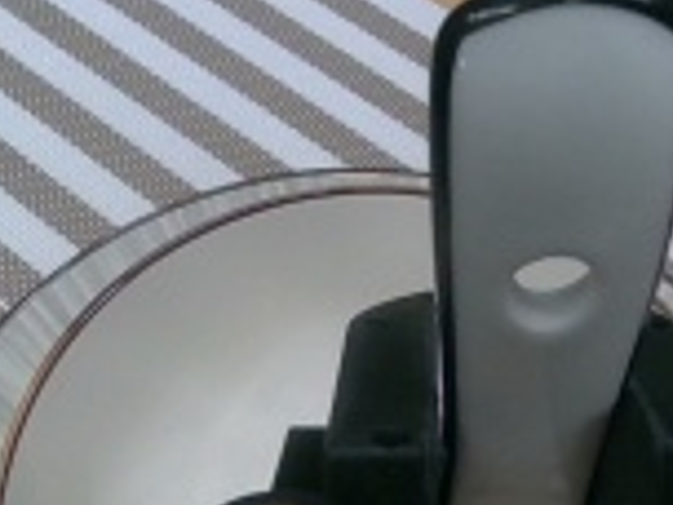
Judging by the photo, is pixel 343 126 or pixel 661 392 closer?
pixel 661 392

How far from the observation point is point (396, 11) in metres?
0.311

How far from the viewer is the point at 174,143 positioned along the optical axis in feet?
0.899

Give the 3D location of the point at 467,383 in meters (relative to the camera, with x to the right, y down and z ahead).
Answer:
(0.012, 0.012, 0.085)

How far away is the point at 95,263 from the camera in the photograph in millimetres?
212

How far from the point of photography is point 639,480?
0.076m

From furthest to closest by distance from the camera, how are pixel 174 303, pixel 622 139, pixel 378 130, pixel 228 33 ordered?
1. pixel 228 33
2. pixel 378 130
3. pixel 174 303
4. pixel 622 139

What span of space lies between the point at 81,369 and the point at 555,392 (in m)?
0.090

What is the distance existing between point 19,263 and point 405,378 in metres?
0.185

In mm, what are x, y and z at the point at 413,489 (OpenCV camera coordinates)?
(6, 18, 73)

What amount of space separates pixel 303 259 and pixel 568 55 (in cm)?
10.3

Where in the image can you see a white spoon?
(560, 250)

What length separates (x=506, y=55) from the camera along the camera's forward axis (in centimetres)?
7.1

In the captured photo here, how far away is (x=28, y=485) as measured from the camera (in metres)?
0.143

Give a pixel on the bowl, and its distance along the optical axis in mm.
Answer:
[143, 449], 156 mm

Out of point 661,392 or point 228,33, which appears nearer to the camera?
point 661,392

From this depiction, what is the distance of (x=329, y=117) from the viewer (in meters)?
0.283

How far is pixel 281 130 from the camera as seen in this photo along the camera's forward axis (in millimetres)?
279
